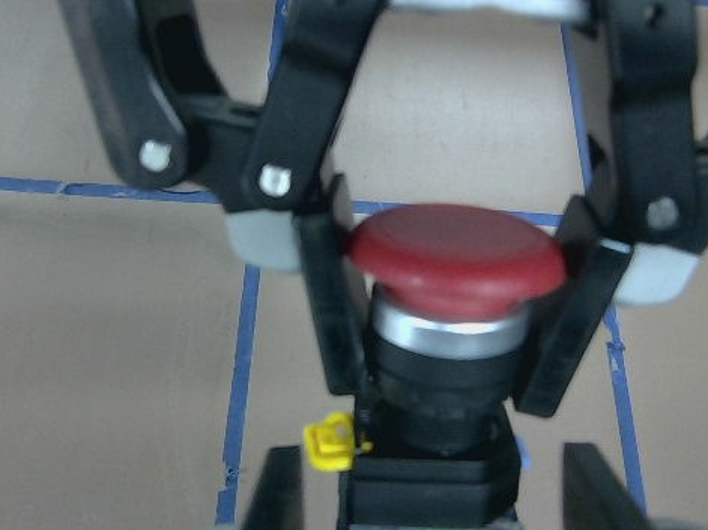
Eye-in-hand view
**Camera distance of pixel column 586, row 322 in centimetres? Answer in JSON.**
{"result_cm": 12.1}

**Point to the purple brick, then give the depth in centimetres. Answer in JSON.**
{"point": null, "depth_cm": null}

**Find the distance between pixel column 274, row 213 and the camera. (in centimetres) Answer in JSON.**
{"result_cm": 11.7}

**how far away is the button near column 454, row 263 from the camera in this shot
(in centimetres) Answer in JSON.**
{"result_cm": 11.4}

